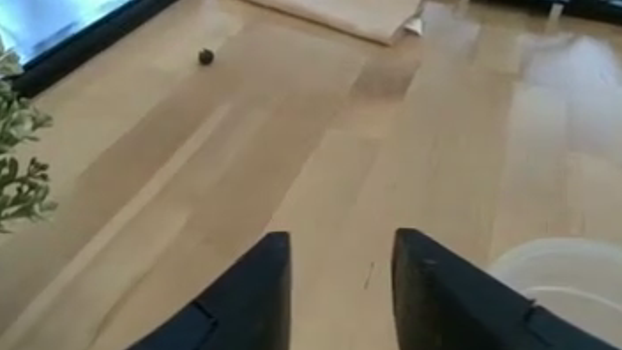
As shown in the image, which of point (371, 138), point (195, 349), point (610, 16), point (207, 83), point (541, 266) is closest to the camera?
point (195, 349)

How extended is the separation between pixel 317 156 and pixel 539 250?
22.1cm

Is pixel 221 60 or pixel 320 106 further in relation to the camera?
pixel 221 60

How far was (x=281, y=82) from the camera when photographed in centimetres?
54.1

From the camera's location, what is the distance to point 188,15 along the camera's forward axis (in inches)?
25.35

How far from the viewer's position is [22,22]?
270.5 centimetres

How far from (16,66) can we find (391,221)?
0.255m

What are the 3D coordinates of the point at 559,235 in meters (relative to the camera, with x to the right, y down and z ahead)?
(0.170, 0.042, 0.404)

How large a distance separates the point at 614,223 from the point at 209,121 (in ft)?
1.042

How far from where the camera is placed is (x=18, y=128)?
0.228m

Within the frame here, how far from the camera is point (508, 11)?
2.388 feet

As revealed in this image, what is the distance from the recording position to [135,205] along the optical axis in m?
0.388

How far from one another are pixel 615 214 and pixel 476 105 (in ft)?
0.523

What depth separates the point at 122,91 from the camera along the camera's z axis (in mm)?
505

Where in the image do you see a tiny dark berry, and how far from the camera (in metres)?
(205, 57), 0.556 metres

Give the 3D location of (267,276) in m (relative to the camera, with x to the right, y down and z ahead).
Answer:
(-0.007, 0.015, 0.085)

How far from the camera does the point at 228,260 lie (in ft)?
1.170

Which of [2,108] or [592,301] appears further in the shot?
[592,301]
